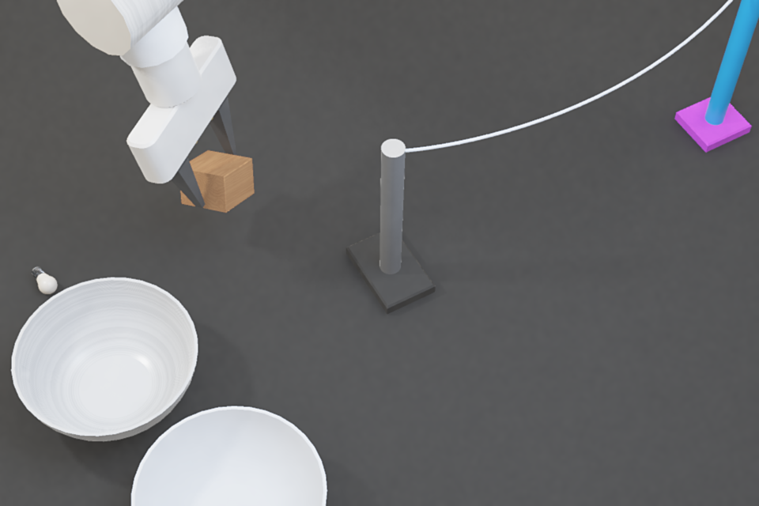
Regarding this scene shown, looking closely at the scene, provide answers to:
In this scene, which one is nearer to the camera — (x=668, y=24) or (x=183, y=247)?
(x=183, y=247)

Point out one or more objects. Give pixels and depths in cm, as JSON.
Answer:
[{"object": "bulb", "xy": [44, 281], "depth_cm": 137.2}]

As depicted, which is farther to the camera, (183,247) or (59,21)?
(59,21)

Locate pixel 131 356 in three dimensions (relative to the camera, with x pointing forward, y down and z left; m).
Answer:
(1.336, 0.108, 0.258)

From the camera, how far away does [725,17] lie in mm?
1643

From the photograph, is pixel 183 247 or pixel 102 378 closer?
pixel 102 378

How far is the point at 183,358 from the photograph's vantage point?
1303 millimetres

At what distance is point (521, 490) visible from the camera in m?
1.255

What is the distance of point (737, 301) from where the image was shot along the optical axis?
1.388 metres

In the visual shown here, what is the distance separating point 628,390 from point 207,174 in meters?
0.488

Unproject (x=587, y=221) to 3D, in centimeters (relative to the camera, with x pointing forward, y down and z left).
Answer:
(144.9, -3.5, -23.5)

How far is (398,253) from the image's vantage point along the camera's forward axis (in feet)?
4.463

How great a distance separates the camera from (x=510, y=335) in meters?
1.360

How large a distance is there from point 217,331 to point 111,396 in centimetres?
13.0

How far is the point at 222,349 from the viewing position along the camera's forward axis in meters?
1.347

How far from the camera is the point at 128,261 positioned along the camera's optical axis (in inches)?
55.60

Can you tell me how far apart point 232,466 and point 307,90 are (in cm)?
51.3

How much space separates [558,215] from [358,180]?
0.233 m
